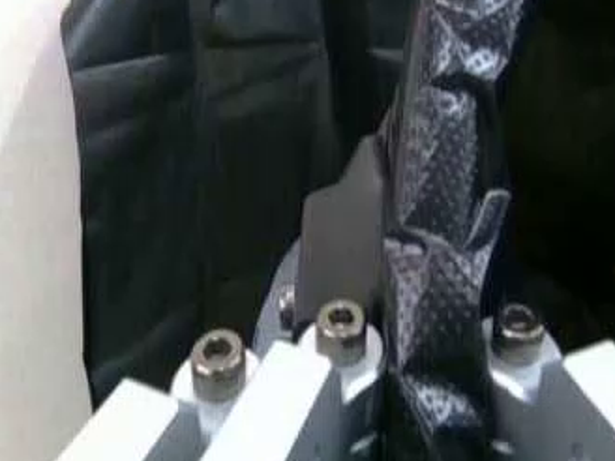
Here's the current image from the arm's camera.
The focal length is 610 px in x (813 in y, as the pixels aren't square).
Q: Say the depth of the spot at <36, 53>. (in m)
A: 0.359
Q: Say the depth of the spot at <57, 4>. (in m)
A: 0.359
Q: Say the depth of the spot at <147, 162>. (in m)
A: 0.346
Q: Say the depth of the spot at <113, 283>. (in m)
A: 0.342
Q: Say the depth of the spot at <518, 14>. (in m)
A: 0.095
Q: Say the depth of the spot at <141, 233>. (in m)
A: 0.351
